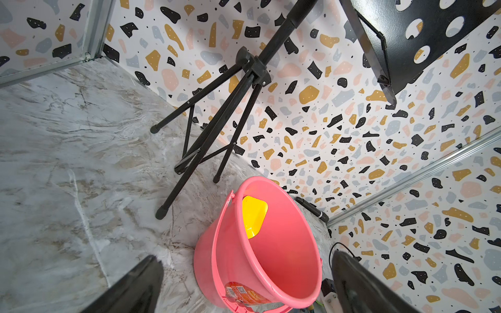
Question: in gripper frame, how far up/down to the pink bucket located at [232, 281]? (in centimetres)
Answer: down by 17.1

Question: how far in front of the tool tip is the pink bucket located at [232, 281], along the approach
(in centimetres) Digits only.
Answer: 9.4

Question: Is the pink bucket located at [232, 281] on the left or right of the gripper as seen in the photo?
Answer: left

